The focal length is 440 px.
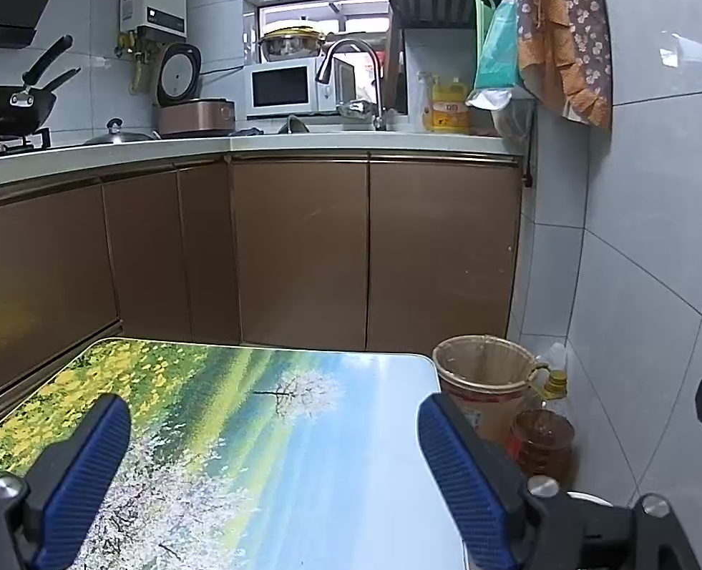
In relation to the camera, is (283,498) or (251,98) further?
(251,98)

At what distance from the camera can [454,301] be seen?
133.8 cm

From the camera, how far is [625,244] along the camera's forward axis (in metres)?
0.758

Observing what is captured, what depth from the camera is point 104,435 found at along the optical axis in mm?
88

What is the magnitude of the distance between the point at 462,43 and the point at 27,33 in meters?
1.592

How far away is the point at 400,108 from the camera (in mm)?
1708

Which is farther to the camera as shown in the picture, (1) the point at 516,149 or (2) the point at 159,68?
(2) the point at 159,68

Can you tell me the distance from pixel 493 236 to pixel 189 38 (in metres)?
1.605

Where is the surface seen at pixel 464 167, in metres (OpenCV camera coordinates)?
(0.333, -0.331, 1.206)

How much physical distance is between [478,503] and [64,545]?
0.276 ft

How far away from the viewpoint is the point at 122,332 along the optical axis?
88.5 centimetres

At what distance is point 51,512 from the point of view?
0.060 m

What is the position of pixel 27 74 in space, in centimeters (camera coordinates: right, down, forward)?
(-64.4, -44.3, 64.2)

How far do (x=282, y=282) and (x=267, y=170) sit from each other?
0.369 metres

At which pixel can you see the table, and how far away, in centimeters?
[253,512], 37.3 centimeters

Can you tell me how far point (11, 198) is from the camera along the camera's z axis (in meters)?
0.546

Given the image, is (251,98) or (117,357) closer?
(117,357)

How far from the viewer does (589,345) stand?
938mm
